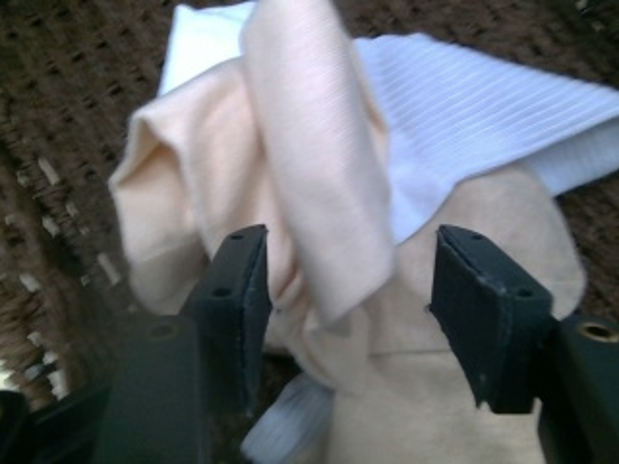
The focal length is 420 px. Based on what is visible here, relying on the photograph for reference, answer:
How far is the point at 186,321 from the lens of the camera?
7.1 cm

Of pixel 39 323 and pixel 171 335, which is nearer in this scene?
pixel 171 335

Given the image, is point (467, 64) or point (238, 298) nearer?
point (238, 298)

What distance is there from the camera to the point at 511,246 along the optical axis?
141 millimetres

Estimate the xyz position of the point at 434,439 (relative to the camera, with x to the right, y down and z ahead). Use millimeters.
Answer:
(42, 70, 141)

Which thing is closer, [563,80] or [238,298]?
[238,298]

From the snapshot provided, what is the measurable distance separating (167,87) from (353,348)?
12.9 centimetres

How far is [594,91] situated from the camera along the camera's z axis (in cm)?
14.4

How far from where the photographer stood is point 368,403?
0.148m

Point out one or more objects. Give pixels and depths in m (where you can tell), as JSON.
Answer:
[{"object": "white ribbed cloth", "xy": [496, 116], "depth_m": 0.152}, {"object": "crumpled peach cloth", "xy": [312, 184]}]

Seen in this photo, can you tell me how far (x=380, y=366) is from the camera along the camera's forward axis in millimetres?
152

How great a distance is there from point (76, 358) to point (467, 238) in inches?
4.59

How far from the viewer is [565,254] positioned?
0.144m

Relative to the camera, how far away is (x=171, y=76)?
0.176m

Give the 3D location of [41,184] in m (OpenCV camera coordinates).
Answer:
(-0.118, -0.021, 0.185)

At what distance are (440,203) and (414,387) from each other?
0.066 metres

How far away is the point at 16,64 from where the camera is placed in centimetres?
19.5
